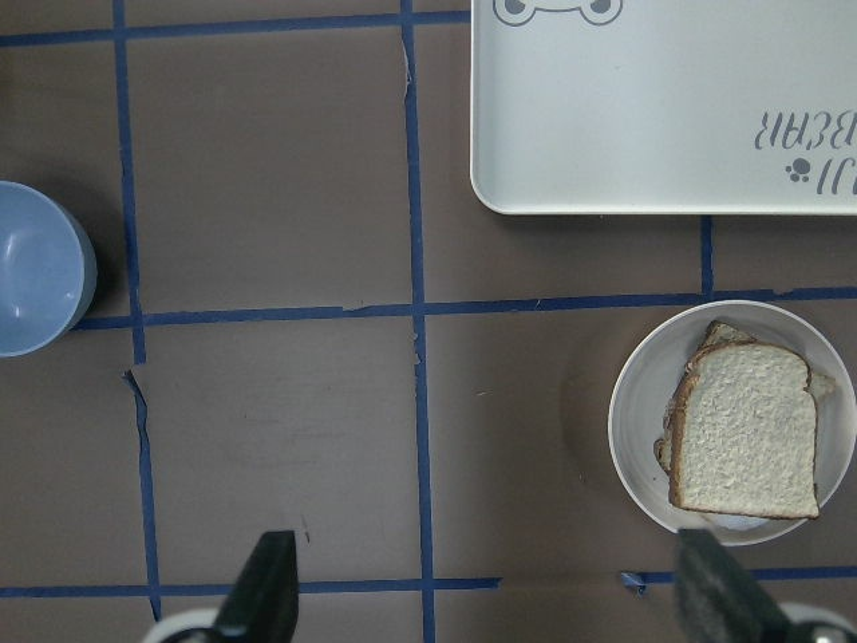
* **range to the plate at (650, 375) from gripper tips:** 39.2 cm
